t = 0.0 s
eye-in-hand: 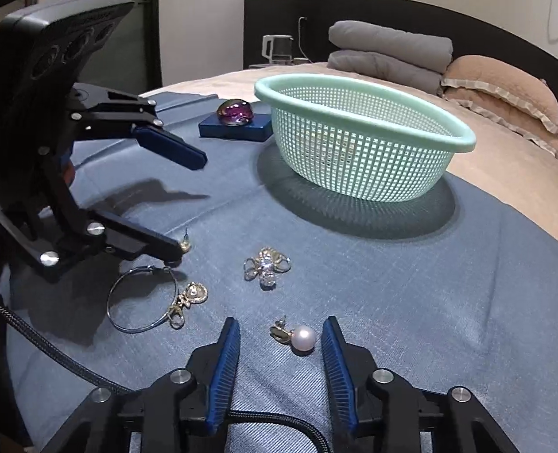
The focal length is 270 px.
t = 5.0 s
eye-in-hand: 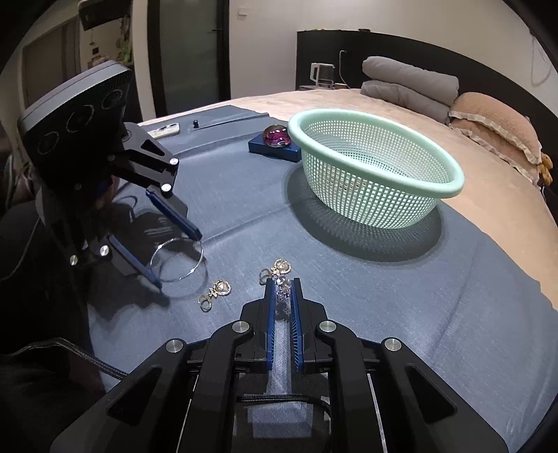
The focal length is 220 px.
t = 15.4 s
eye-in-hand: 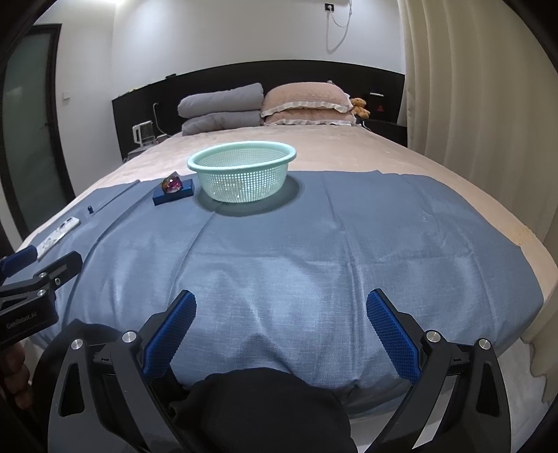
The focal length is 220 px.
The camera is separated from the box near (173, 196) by 40.4 centimeters.
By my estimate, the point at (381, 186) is 41.6 centimeters from the camera.
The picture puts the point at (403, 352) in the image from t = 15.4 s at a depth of 6.2 centimeters.
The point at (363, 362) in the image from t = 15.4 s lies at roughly 16.4 centimeters from the camera.
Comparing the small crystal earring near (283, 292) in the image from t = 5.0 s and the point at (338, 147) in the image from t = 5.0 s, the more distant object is the point at (338, 147) in the image from t = 5.0 s.
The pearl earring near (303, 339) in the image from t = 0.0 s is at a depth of 11.8 centimeters.
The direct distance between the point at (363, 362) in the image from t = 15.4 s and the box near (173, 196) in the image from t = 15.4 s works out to 43.0 centimeters.
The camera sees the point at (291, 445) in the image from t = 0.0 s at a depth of 8.6 centimeters.
